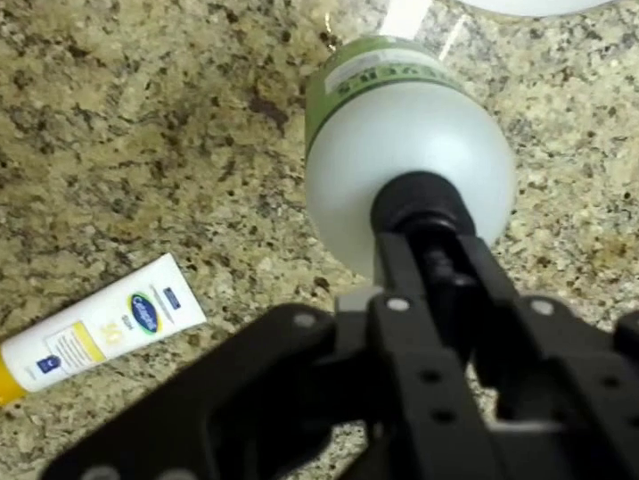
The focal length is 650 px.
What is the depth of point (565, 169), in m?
0.474
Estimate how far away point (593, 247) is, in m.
0.496
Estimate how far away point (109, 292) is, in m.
0.470
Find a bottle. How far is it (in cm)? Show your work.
Location: (393, 120)
Edge pixels: (305, 174), (494, 122)
Size in the image = sqrt((494 - 305)**2 + (174 - 122)**2) = 196 px
Actual size ~ 6.0 cm
Depth = focal length * actual size / size in the image = 650 * 6.0 / 196 = 19.9 cm
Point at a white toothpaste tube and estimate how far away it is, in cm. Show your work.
Location: (143, 307)
Edge pixels: (67, 308), (97, 364)
Size in the image = sqrt((97 - 67)**2 + (364 - 308)**2) = 64 px
Actual size ~ 4.6 cm
Depth = focal length * actual size / size in the image = 650 * 4.6 / 64 = 46.7 cm
